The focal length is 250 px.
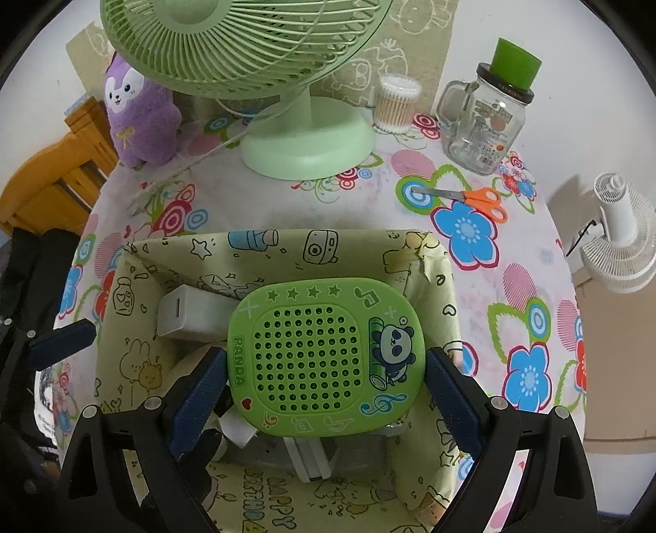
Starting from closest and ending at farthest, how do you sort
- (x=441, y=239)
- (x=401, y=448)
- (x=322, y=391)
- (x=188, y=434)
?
(x=188, y=434) < (x=322, y=391) < (x=401, y=448) < (x=441, y=239)

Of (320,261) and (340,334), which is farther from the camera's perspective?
(320,261)

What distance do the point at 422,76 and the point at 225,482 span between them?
0.496 meters

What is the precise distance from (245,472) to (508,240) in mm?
334

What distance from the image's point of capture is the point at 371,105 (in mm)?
313

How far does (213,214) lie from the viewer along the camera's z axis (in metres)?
0.247

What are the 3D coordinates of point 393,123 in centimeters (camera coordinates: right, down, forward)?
(9.1, -21.1, 28.3)

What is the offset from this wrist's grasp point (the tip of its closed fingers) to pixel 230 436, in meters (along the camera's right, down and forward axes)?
(-0.066, 0.068, 0.009)

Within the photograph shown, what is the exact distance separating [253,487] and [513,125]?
39.9 centimetres

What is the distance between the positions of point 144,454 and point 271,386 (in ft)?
0.218

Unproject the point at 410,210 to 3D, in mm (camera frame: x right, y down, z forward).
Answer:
(88, -73, 245)

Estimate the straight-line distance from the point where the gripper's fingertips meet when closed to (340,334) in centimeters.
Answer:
2.4

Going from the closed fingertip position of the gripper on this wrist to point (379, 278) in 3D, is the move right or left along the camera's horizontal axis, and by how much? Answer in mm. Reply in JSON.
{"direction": "right", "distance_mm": 30}

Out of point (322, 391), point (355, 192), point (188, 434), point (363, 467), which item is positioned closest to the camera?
point (188, 434)

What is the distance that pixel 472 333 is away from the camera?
0.197 meters

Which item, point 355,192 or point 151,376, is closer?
point 151,376

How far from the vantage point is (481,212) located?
0.247m

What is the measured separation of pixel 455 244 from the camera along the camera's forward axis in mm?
230

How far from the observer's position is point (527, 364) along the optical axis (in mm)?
182

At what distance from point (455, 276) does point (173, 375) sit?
258 mm

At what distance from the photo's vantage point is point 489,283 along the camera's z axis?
214 mm

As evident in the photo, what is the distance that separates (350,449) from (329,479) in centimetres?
3.1

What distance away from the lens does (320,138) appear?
0.259 meters

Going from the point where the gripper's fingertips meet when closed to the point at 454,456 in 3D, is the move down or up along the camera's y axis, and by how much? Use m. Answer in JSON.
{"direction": "down", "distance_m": 0.040}

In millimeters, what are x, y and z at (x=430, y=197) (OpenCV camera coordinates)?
(116, -93, 253)

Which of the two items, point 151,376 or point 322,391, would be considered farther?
point 151,376

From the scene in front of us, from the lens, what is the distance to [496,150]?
0.220 m
